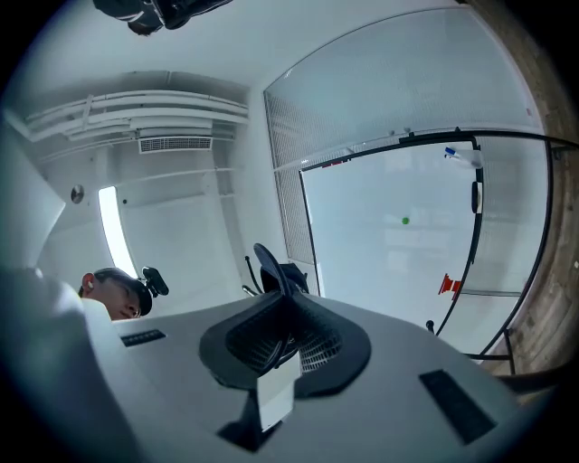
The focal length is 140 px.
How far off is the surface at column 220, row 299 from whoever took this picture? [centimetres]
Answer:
The surface at column 220, row 299 sits about 221 centimetres away.
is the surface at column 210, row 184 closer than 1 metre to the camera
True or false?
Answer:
false
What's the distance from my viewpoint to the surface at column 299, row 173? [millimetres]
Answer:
The camera is 821 millimetres from the surface at column 299, row 173.
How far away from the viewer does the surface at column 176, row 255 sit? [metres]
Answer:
Estimated at 1.72 metres.
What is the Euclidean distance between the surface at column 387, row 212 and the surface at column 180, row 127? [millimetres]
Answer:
About 2215 millimetres.
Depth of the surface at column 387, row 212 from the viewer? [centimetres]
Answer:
The surface at column 387, row 212 sits about 53 centimetres away.
